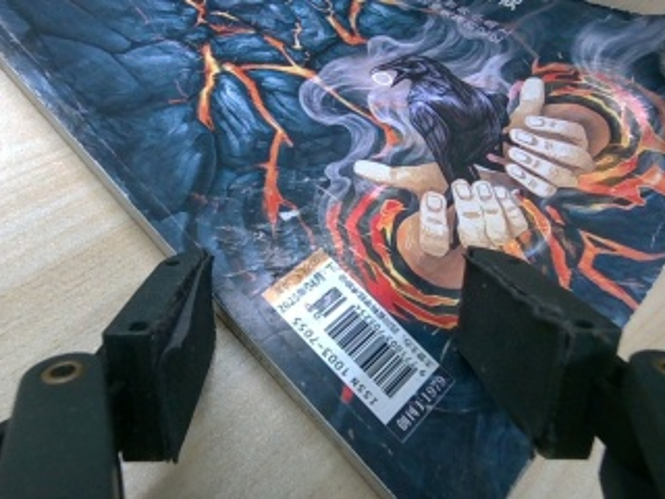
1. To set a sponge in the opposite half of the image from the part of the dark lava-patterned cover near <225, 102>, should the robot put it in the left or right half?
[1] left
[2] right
2
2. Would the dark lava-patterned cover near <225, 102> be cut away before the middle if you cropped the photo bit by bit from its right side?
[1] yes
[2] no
2
